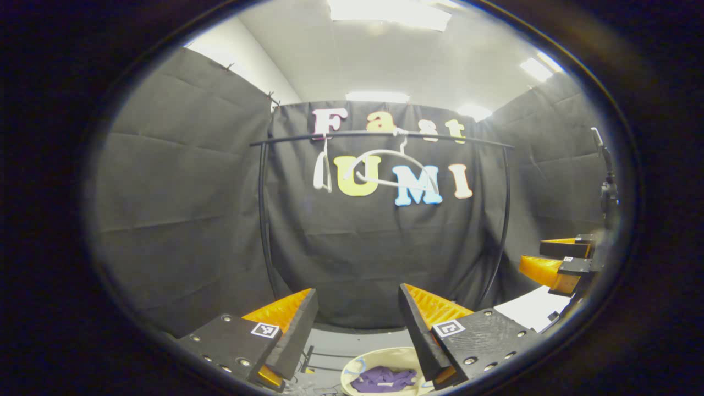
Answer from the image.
(1) Find the distance between the spot at (338, 72) and the camera. A rough figure will do.
Solution: 174 centimeters
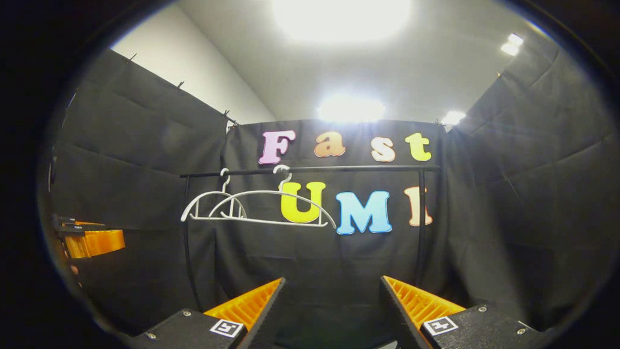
(2) Find the distance between the spot at (369, 234) and the camera. A rough figure will do.
Solution: 108 centimeters
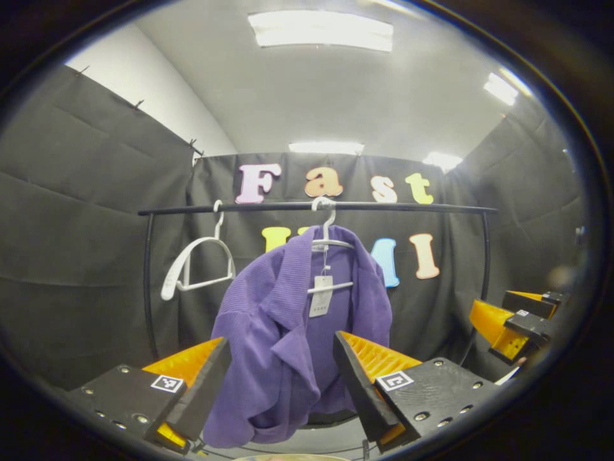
(3) Find the distance between the spot at (391, 219) and the camera. A rough figure will do.
Solution: 109 centimeters
